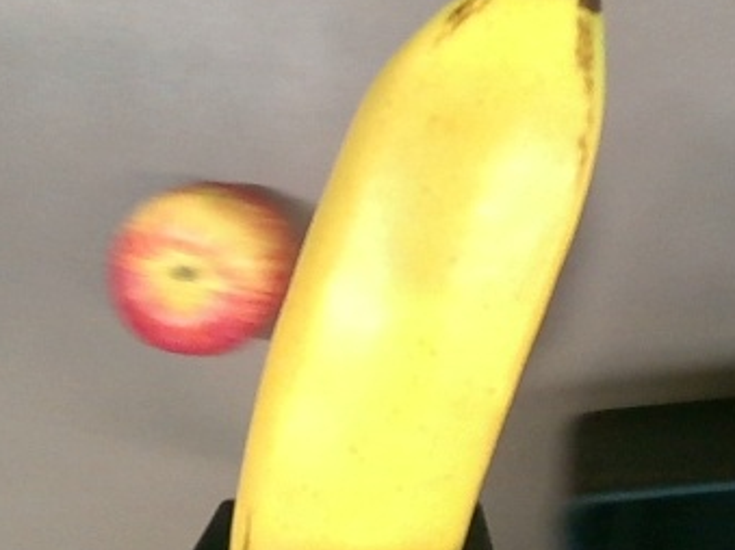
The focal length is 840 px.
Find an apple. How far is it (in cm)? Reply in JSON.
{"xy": [200, 271], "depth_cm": 33.6}
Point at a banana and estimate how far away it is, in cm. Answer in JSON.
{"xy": [417, 382], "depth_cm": 11.5}
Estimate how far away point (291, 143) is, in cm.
38.5
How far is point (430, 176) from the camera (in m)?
0.112
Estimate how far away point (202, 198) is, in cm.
33.8
